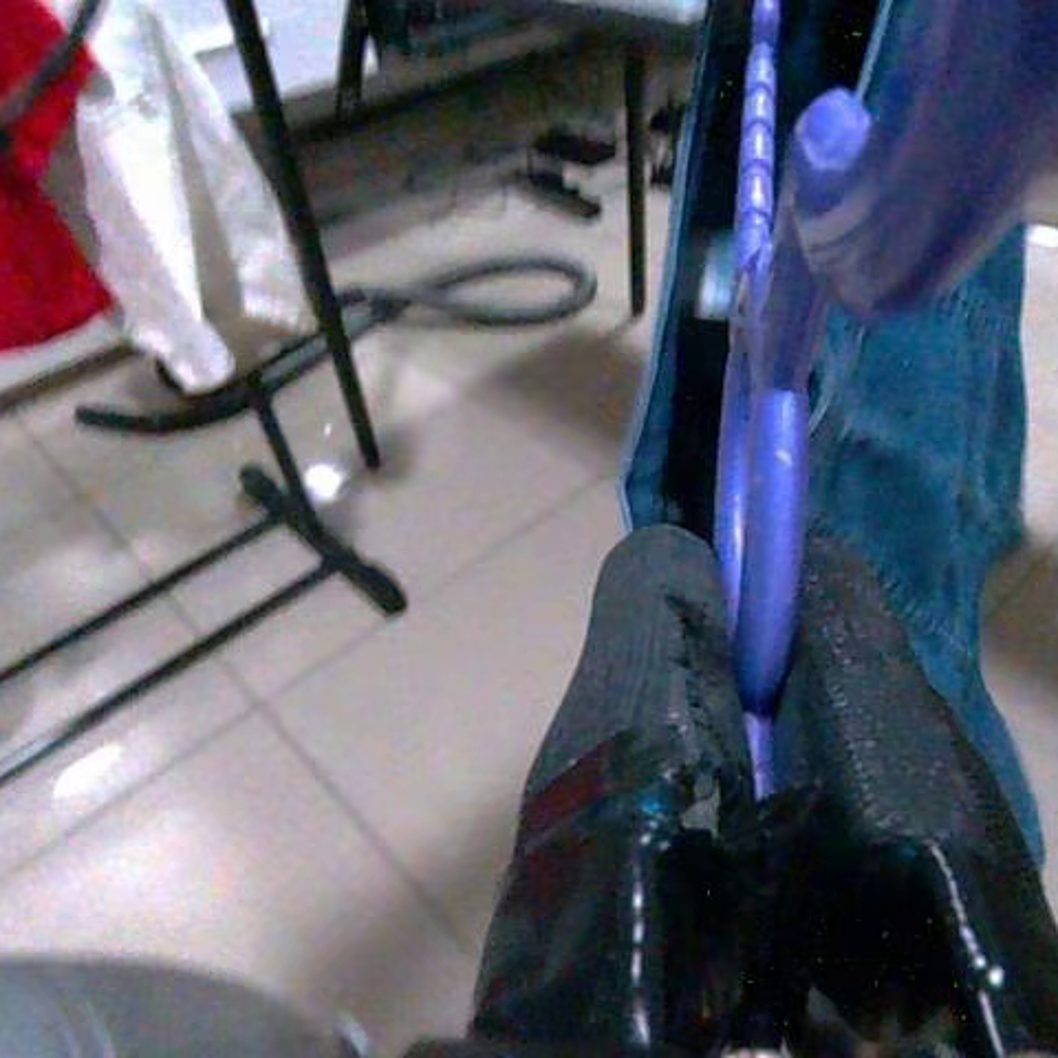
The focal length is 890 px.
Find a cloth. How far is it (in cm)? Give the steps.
Position in the image: (199, 270)
Opposite edges: (93, 223), (249, 156)
Apparent span = sqrt((249 - 93)^2 + (223 - 156)^2) = 170 px
True span ≈ 14.3 cm
Distance from the camera = focal length * true span / apparent span = 890 * 14.3 / 170 = 74.9 cm
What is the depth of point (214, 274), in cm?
83.0
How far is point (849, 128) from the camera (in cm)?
6.2
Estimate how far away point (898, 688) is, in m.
0.066
